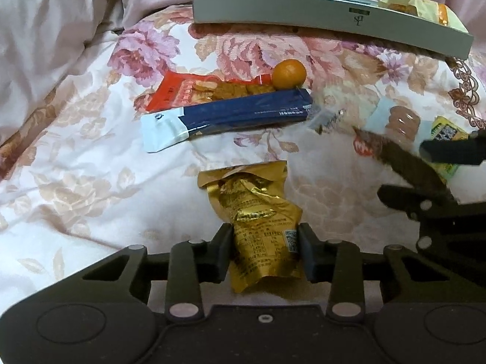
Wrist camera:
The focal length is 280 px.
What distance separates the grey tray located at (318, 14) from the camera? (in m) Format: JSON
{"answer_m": 0.266}
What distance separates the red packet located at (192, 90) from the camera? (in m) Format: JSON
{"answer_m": 0.288}
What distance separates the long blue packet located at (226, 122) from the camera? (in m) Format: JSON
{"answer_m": 0.238}
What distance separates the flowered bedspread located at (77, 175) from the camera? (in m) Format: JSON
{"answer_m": 0.193}
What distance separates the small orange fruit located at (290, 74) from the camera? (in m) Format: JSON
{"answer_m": 0.271}
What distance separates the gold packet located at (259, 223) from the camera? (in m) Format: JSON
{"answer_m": 0.148}
